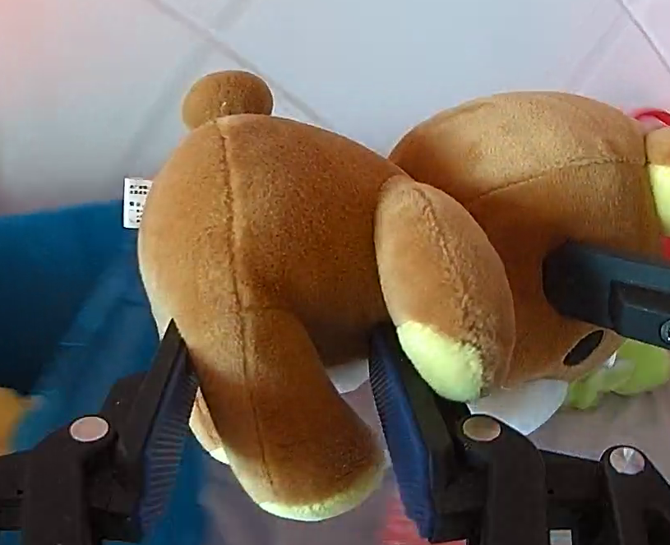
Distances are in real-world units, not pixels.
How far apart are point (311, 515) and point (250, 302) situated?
50 mm

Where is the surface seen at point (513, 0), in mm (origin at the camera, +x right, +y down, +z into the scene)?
(236, -332, 545)

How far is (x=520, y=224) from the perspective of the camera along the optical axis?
116mm

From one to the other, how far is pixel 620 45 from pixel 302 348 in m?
0.708

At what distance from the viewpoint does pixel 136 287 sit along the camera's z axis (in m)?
0.316

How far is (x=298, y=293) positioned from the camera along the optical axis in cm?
10.6

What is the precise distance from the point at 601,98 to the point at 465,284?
2.225 ft

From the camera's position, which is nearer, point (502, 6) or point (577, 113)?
point (577, 113)

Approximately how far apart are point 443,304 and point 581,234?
5.0cm

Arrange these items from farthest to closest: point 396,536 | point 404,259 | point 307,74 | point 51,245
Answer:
point 307,74, point 51,245, point 396,536, point 404,259

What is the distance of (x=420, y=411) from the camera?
0.086m

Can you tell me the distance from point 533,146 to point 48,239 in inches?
19.94

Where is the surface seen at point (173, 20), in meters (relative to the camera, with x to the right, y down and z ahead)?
(-0.189, -0.297, 0.523)

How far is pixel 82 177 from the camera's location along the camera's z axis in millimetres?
610

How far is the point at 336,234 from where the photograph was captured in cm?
10.9

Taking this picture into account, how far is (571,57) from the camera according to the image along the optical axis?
0.585 metres

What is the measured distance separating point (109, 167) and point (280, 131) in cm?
57.3

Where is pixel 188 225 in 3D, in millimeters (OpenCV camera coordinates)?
(-32, -10, 107)

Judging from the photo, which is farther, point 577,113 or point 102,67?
point 102,67

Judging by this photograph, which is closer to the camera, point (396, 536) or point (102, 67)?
point (396, 536)

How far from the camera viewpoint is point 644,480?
0.064m

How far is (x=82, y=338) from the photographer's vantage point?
24.9 centimetres

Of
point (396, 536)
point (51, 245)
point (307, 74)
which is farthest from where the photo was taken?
point (307, 74)
